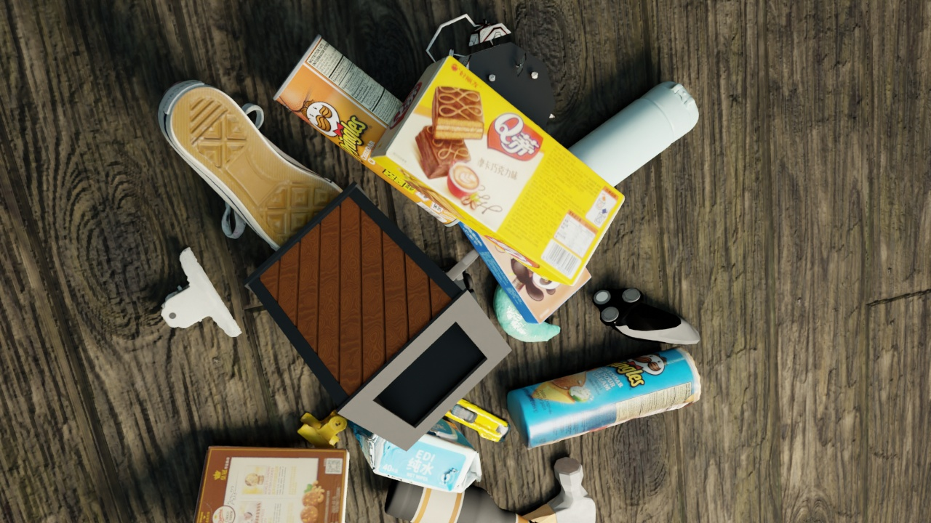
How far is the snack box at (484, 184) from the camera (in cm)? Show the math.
Edge pixels: (404, 101), (599, 242)
Real size across the view ≈ 23.3 cm
Size in pixels = √((599 - 404)² + (242 - 101)²) = 241 px
Focal length ≈ 670 px
Distance = focal length × real size / size in pixels = 670 × 23.3 / 241 = 64.8 cm
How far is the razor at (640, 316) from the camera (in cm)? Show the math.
Edge pixels: (596, 291), (693, 344)
Real size across the view ≈ 13.7 cm
Size in pixels = √((693 - 596)² + (344 - 291)²) = 111 px
Distance = focal length × real size / size in pixels = 670 × 13.7 / 111 = 82.7 cm
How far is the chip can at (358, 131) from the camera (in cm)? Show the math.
Edge pixels: (279, 89), (458, 221)
Real size across the view ≈ 22.4 cm
Size in pixels = √((458 - 279)² + (221 - 89)²) = 222 px
Distance = focal length × real size / size in pixels = 670 × 22.4 / 222 = 67.6 cm
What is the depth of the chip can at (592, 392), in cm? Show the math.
Edge pixels: (512, 421), (697, 371)
Real size across the view ≈ 23.4 cm
Size in pixels = √((697 - 512)² + (421 - 371)²) = 192 px
Distance = focal length × real size / size in pixels = 670 × 23.4 / 192 = 81.7 cm
